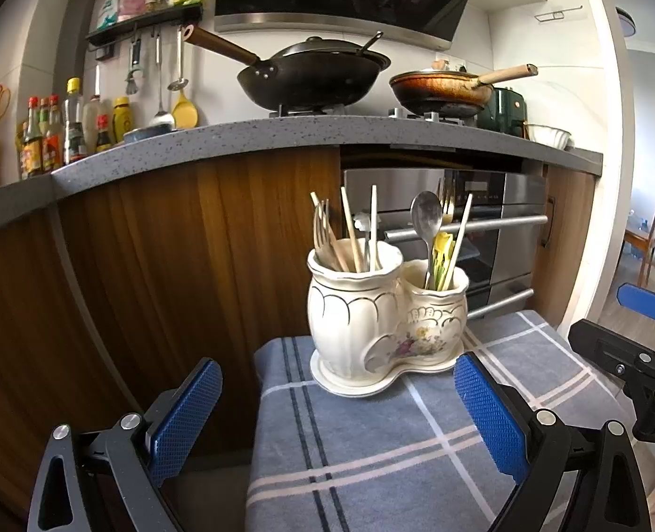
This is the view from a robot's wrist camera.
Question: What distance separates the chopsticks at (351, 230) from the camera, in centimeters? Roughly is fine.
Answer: In this image, the depth of the chopsticks at (351, 230) is roughly 29 cm.

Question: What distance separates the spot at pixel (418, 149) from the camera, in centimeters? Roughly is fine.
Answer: In this image, the depth of the spot at pixel (418, 149) is roughly 58 cm.

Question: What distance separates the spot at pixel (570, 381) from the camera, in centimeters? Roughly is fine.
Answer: In this image, the depth of the spot at pixel (570, 381) is roughly 25 cm.

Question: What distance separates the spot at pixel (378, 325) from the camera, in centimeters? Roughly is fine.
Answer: In this image, the depth of the spot at pixel (378, 325) is roughly 24 cm.

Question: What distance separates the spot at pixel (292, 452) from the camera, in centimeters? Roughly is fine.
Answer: In this image, the depth of the spot at pixel (292, 452) is roughly 23 cm.

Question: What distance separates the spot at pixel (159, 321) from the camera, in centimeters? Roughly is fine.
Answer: In this image, the depth of the spot at pixel (159, 321) is roughly 42 cm.

